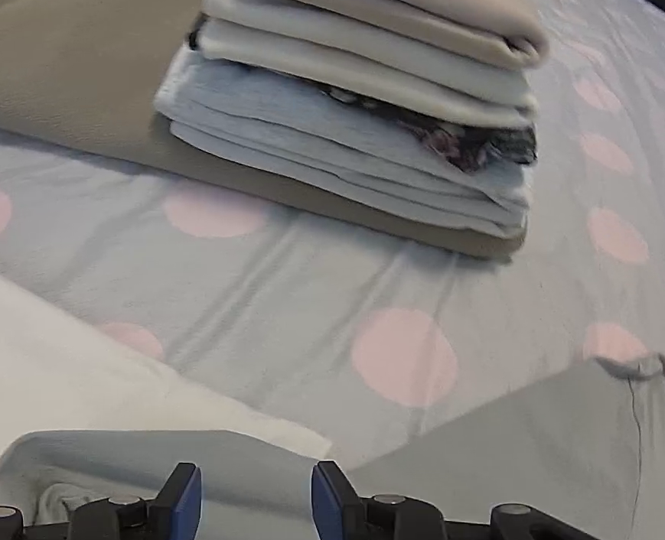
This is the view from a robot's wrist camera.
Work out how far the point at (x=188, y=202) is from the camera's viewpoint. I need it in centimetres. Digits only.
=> 39.2
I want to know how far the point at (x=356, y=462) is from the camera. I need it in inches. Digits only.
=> 11.9
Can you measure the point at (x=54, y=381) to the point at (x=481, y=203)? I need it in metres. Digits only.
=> 0.287
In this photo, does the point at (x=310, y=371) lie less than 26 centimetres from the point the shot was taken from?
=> no
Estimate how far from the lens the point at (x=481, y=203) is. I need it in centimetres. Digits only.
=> 37.8
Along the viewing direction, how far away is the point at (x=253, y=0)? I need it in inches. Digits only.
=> 11.5
